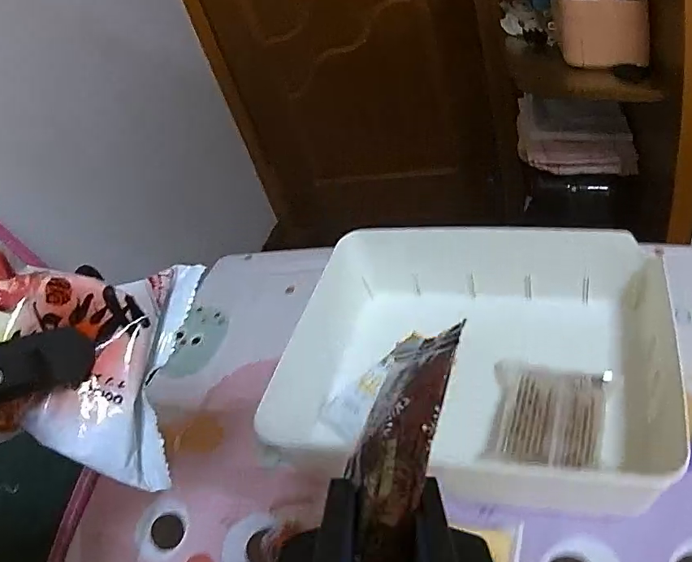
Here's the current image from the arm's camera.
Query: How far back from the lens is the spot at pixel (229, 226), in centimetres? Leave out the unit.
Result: 164.9
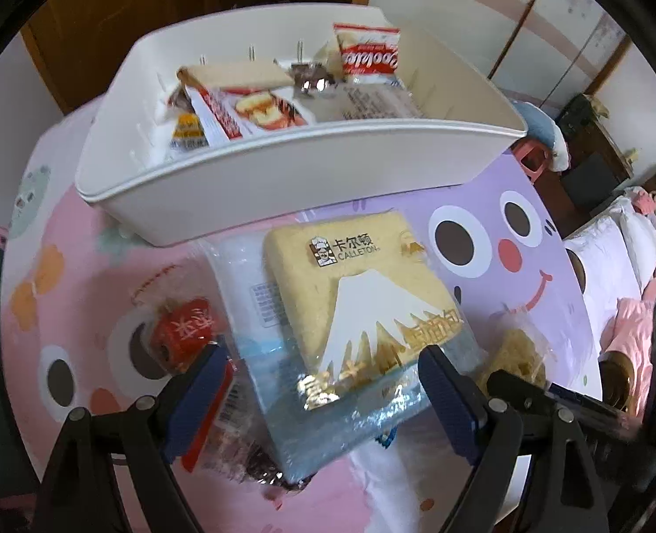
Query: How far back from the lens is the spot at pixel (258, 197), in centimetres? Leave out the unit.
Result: 15.6
